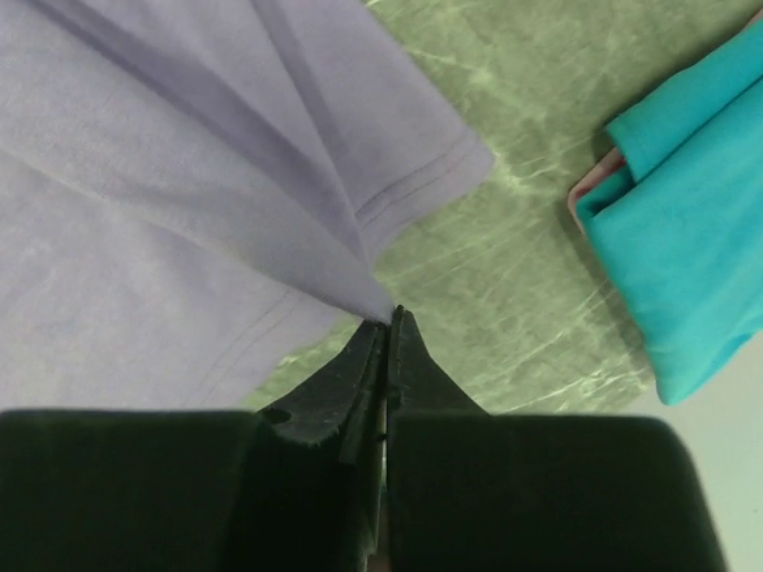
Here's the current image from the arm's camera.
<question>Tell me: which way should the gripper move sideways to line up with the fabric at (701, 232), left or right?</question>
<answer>Right.</answer>
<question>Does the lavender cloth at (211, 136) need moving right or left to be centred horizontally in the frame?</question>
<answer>Right.</answer>
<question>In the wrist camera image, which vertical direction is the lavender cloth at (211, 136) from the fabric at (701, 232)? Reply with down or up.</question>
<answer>Up.</answer>
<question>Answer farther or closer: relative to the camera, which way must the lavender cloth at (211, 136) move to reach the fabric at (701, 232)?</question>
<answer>Farther.</answer>
